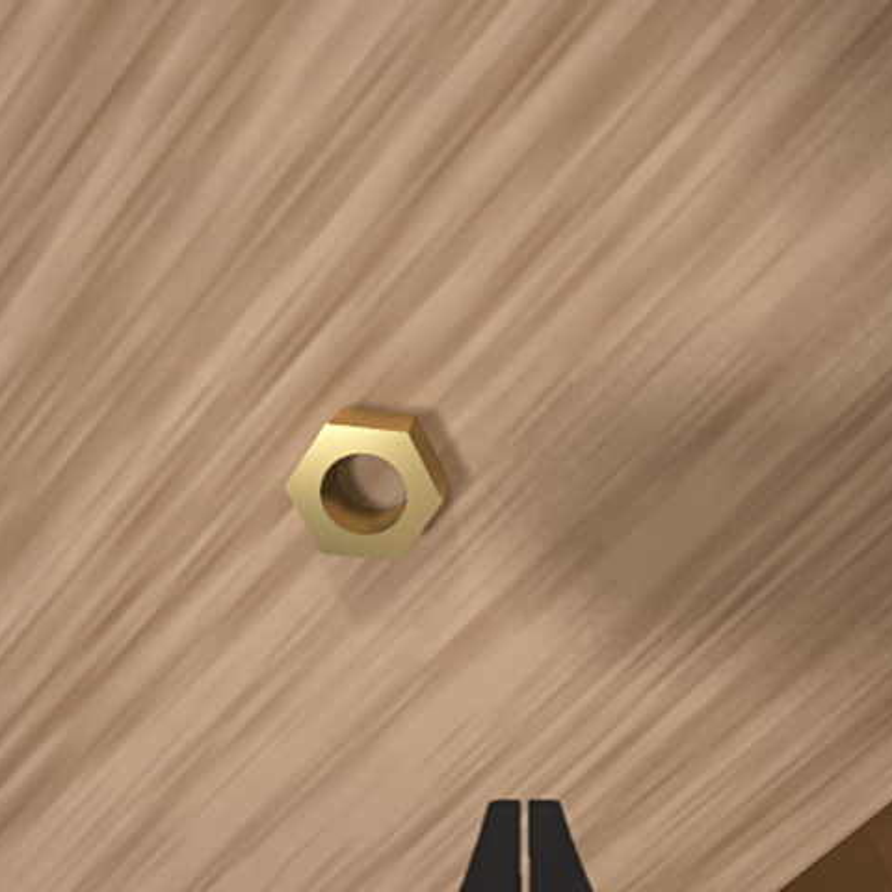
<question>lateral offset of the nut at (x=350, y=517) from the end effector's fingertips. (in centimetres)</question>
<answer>Left 4.2 cm.</answer>
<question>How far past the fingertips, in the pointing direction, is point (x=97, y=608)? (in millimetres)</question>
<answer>104 mm.</answer>
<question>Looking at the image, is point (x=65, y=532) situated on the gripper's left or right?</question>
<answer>Left.</answer>
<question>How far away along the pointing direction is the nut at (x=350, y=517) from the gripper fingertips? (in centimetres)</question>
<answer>9.4 cm.</answer>
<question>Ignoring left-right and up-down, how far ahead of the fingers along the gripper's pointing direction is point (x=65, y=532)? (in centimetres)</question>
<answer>10.5 cm.</answer>
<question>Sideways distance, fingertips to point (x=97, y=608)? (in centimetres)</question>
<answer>Left 11.3 cm.</answer>
